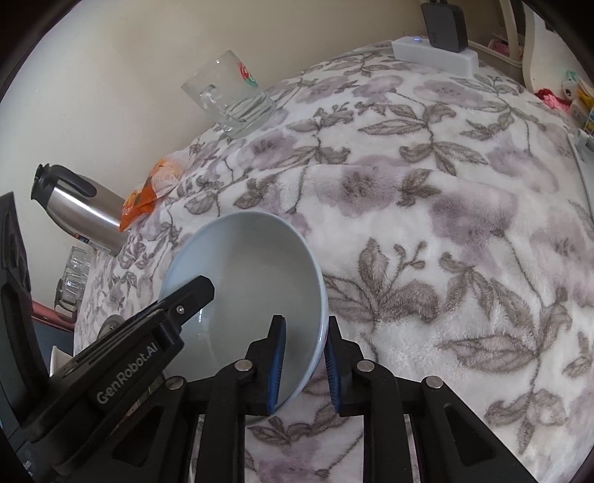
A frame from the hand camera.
- camera range to point <253, 292>: 0.14 m
- distance camera to point <123, 228>: 0.33 m
- depth of point <327, 260>: 0.15 m
- proximity winner point <240, 367> vs point <473, 144>: point <240, 367>
- point <273, 232> z-depth: 0.12 m
- lens-to-point <323, 226> distance: 0.16 m
